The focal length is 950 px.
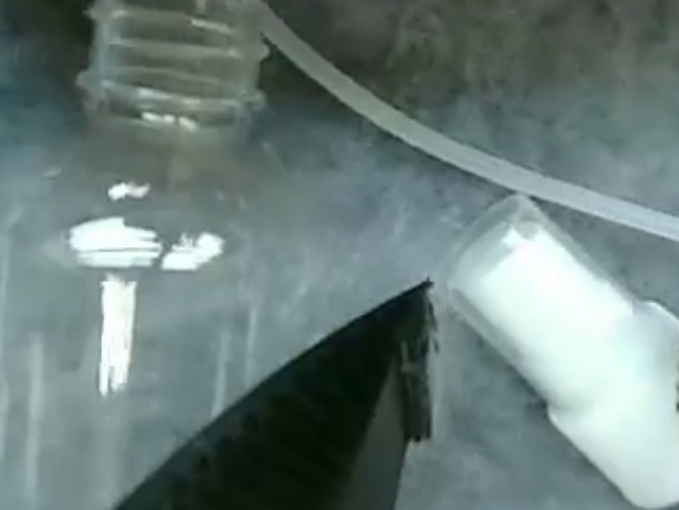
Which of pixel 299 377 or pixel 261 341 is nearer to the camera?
pixel 299 377

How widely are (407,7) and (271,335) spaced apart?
0.05 meters

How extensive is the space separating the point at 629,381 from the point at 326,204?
0.152ft

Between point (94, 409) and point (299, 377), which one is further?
point (94, 409)

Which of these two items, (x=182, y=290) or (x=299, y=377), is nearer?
(x=299, y=377)

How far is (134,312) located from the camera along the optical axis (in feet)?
0.45

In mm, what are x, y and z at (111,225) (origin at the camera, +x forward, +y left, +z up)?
(132, 30, 4)

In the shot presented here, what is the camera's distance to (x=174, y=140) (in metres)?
0.13

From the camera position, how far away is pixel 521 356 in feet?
0.41

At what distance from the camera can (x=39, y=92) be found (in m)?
0.13

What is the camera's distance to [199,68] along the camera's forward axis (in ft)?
0.39

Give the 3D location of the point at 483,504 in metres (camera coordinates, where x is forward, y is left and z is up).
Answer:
(0.143, -0.021, -0.037)

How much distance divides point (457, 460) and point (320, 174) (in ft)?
0.15

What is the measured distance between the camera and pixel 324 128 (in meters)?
0.13

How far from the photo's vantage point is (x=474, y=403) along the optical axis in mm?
138

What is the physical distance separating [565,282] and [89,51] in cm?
6.7

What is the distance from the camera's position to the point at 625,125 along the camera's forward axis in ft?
0.41

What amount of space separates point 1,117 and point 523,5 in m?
0.07

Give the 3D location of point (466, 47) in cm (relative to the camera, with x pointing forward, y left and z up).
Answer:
(12.3, -1.6, 2.7)

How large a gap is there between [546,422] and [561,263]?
2.9 centimetres

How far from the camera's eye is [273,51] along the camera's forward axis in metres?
0.12
